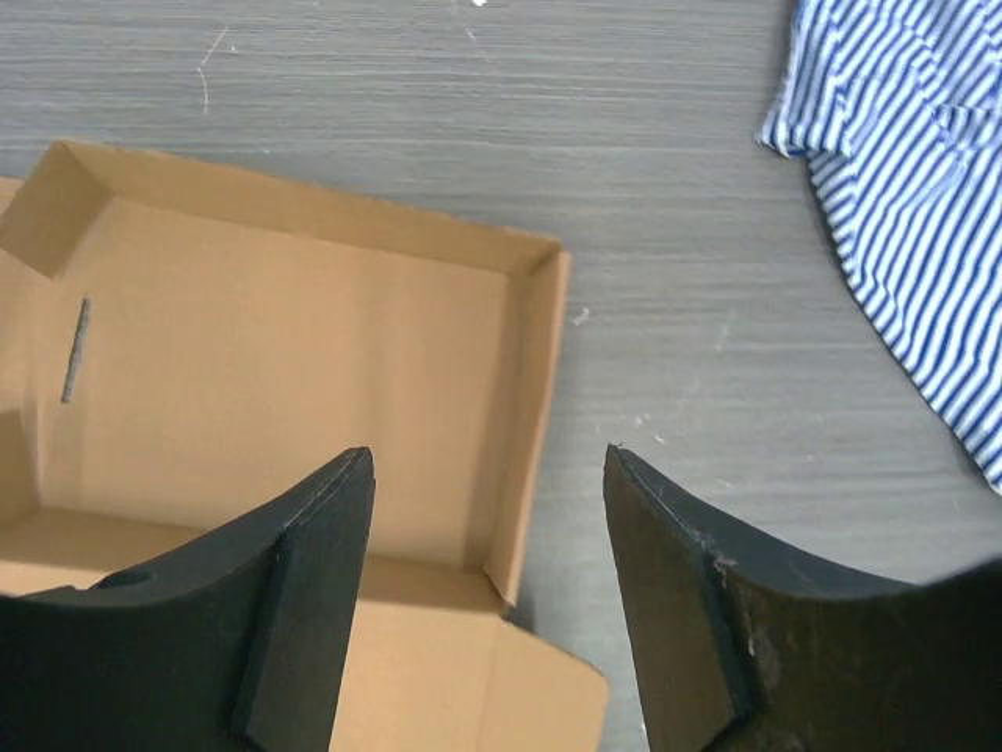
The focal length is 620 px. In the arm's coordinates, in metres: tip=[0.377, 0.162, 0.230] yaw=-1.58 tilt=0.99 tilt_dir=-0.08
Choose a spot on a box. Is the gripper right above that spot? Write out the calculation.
Box: at (216, 328)
Going straight down, the gripper lands at: (451, 453)
Offset right in the picture ≈ -0.135 m
Offset up in the picture ≈ 0.071 m
Picture right, in the arm's axes = (cos(yaw), sin(yaw)) = (cos(-1.58), sin(-1.58)) = (-0.009, -1.000)
Picture up, in the arm's axes = (-sin(yaw), cos(yaw)) = (1.000, -0.009)
Move = offset right · picture right + offset up · picture up = -0.135 · (-0.009, -1.000) + 0.071 · (1.000, -0.009) = (0.072, 0.134) m
Goal = tip + move = (0.377, 0.162) + (0.072, 0.134) = (0.449, 0.296) m
Distance to move = √(0.072² + 0.134²) = 0.152 m
Lined up (within 0.02 m)? 0.152 ≥ 0.02, so no
